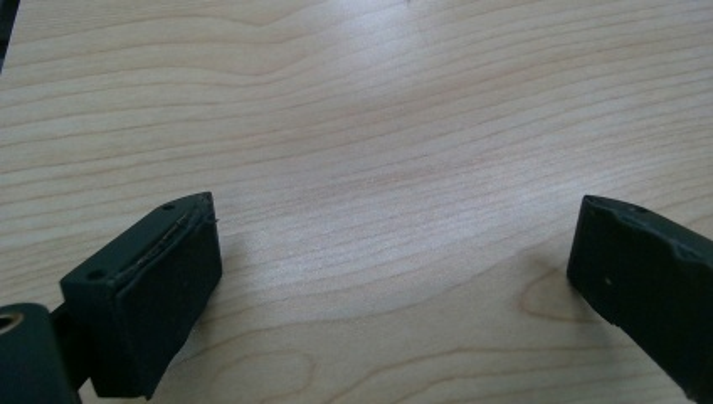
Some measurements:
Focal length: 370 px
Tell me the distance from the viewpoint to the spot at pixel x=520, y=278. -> 9.7 centimetres.
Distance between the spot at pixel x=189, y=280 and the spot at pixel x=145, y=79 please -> 8.7 centimetres.
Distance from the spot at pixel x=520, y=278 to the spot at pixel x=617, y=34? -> 10.5 centimetres.
